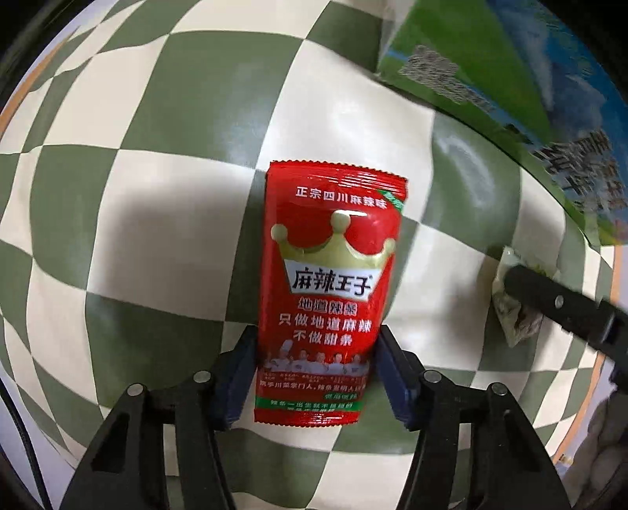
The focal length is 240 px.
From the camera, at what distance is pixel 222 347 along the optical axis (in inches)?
4.37

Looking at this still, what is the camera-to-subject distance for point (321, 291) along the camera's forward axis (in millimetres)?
90

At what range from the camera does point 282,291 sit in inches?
3.53

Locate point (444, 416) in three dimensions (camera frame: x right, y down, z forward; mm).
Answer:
(35, 41, 49)

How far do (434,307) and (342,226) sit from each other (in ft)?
0.25

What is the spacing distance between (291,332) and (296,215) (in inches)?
1.75

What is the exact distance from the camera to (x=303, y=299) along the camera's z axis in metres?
0.09

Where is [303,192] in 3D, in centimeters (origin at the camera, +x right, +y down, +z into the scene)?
(-0.4, -2.6, 8.5)

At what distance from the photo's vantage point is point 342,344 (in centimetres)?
9.3

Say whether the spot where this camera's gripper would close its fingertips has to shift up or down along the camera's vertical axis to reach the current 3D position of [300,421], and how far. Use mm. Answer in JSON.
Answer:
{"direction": "down", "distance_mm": 37}

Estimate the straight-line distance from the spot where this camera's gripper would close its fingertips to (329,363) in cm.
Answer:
3.8

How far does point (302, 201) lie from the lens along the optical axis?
0.09m

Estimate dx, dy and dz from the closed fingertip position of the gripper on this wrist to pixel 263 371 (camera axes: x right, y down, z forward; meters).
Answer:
(-0.022, 0.011, -0.036)

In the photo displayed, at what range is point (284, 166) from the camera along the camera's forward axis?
85 millimetres

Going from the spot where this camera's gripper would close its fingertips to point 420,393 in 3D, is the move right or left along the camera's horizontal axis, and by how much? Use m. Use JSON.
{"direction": "right", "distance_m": 0.034}

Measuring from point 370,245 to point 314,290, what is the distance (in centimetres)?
2.7

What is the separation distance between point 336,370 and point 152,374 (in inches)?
4.19

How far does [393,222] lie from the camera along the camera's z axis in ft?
0.29

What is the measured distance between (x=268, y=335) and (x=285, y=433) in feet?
0.24

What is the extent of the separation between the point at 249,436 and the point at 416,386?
4.17 inches

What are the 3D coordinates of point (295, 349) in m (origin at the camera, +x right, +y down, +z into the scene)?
(-0.008, 0.034, 0.092)

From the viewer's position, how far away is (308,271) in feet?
0.29
